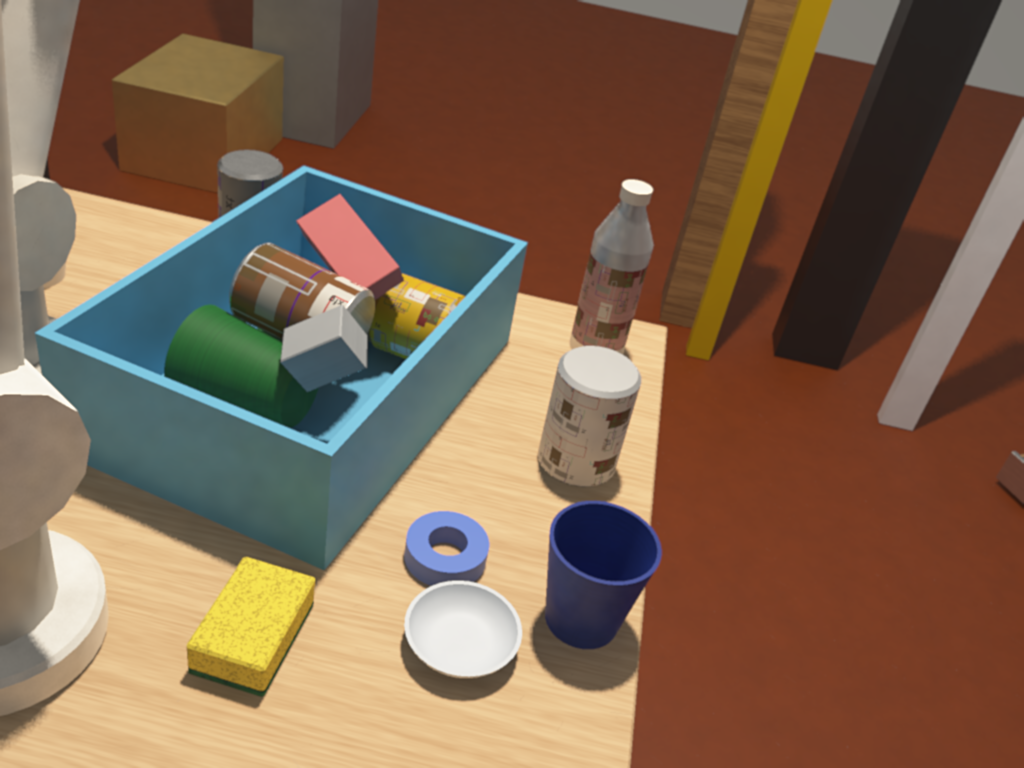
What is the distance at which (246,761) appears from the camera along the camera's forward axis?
2.069 ft

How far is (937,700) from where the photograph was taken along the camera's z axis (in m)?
1.75

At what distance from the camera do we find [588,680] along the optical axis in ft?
2.37

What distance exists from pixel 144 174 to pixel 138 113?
0.595ft

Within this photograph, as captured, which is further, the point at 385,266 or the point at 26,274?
the point at 385,266

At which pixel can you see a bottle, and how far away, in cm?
(615, 272), 98.6 cm

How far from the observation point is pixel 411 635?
2.328 ft

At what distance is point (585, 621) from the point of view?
0.72m

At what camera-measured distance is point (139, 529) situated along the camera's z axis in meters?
0.77

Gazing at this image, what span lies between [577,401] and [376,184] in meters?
2.30

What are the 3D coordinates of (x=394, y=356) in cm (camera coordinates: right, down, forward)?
(-11.9, -2.8, 99.8)

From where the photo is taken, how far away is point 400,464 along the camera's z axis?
853mm

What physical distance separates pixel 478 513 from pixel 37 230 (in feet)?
1.39

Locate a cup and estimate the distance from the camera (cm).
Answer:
(236, 366), 82.7 cm

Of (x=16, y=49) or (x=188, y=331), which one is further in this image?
(x=188, y=331)

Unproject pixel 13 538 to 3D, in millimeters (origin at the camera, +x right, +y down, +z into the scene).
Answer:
(-288, 89, 567)

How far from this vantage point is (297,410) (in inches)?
33.76

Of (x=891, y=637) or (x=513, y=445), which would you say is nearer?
(x=513, y=445)

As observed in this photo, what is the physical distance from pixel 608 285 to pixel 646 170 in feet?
8.26
